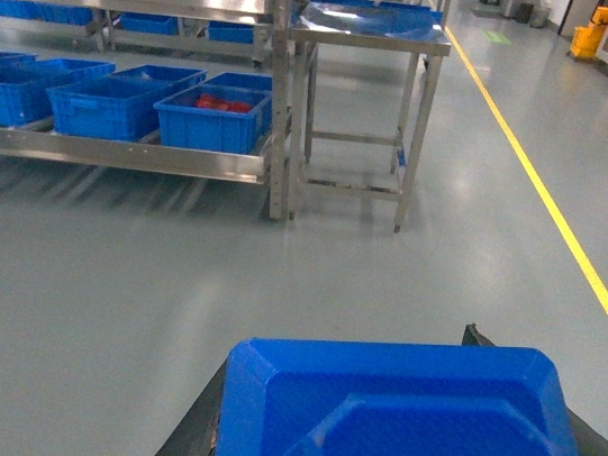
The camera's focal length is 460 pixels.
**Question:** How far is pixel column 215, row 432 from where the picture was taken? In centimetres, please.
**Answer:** approx. 6.4 cm

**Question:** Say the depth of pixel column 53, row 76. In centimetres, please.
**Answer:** approx. 201.4 cm

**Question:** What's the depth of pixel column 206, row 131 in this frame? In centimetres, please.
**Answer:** approx. 167.5 cm

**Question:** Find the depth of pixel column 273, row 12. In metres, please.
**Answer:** approx. 1.523 m

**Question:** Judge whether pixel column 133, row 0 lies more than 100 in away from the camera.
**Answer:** no

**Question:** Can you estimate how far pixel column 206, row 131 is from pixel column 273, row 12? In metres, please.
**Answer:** approx. 0.463 m

